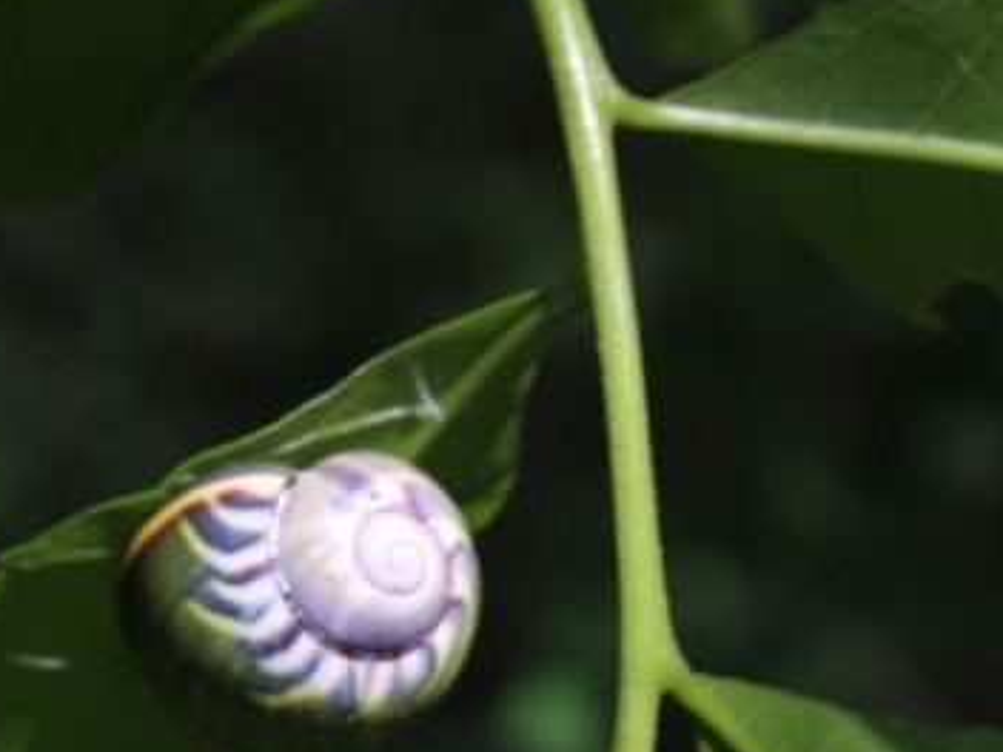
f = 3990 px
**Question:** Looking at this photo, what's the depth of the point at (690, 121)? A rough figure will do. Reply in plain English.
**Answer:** From the viewpoint of this photo, the point at (690, 121) is 22 centimetres away.

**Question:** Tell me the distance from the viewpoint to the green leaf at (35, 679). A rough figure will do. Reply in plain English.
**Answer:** From the lens, the green leaf at (35, 679) is about 23 centimetres away.

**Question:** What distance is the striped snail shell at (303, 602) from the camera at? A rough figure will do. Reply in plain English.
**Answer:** Relative to the camera, the striped snail shell at (303, 602) sits at a depth of 25 centimetres.

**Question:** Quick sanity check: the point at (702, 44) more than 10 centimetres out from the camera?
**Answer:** Yes.

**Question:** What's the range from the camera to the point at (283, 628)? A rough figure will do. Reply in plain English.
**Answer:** The point at (283, 628) is at a depth of 25 centimetres.

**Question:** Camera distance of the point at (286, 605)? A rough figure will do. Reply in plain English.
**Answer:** From the viewpoint of this photo, the point at (286, 605) is 25 centimetres away.

